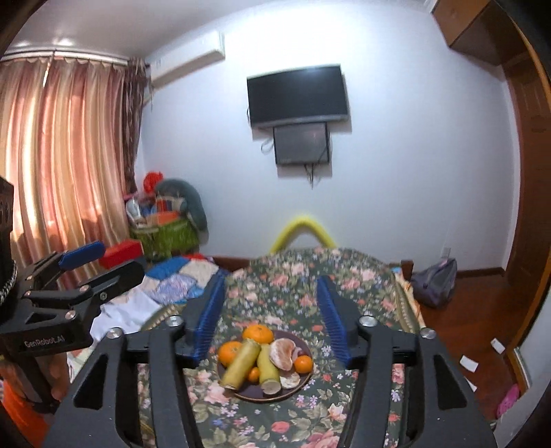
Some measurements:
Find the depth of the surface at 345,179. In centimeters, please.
approx. 144.1 centimeters
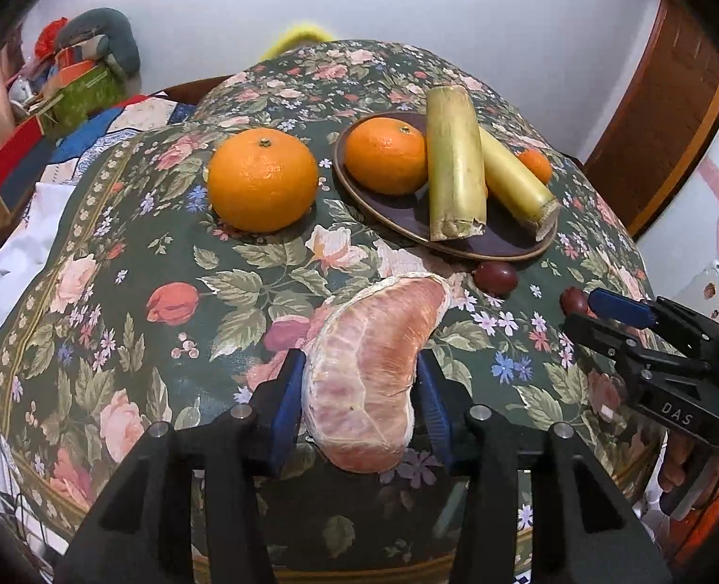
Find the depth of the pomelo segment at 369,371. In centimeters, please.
approx. 10.2 centimeters
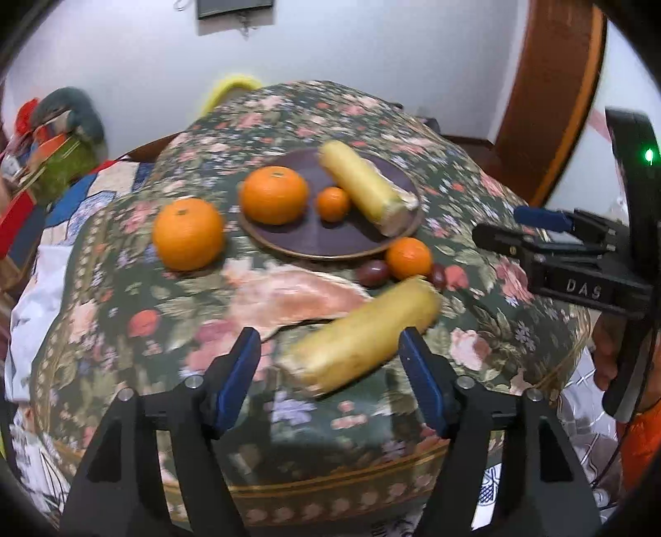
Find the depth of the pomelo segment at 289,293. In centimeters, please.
approx. 17.3 centimeters
